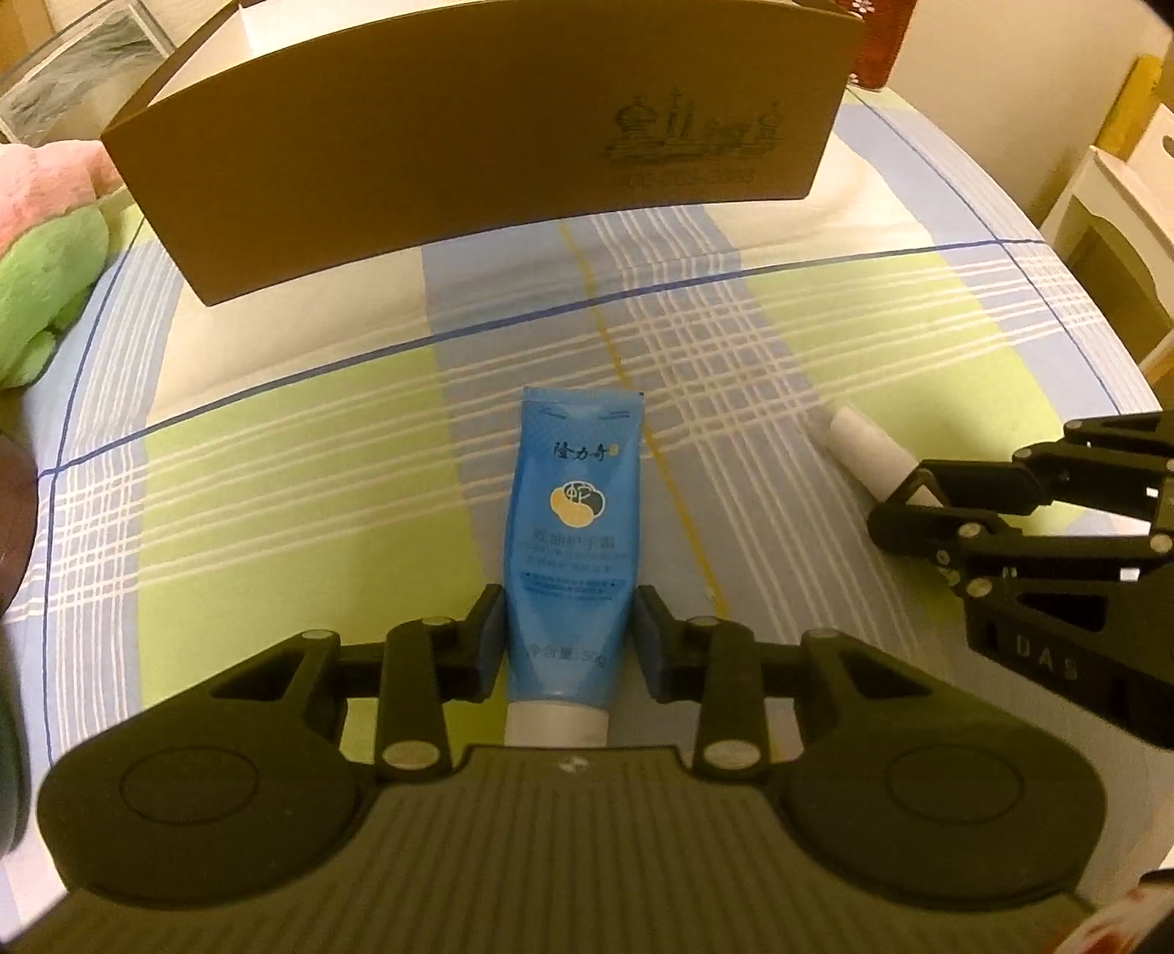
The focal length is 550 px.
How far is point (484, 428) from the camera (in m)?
0.202
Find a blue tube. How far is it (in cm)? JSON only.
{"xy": [577, 536], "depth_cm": 16.0}
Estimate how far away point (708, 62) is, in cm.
18.2
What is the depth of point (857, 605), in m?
0.170
